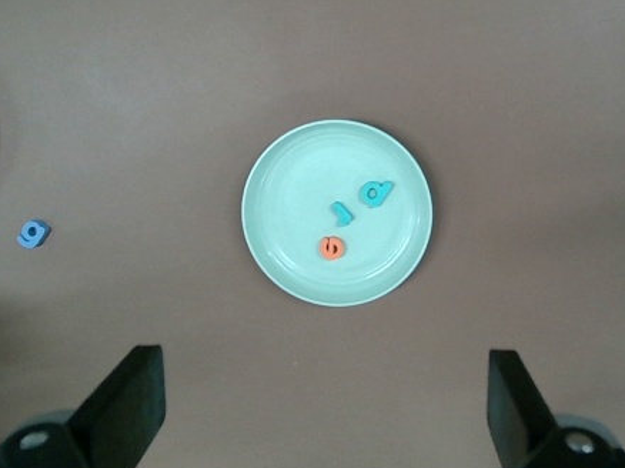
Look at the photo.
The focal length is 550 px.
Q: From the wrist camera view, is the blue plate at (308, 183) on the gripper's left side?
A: yes
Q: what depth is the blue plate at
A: 0.590 m
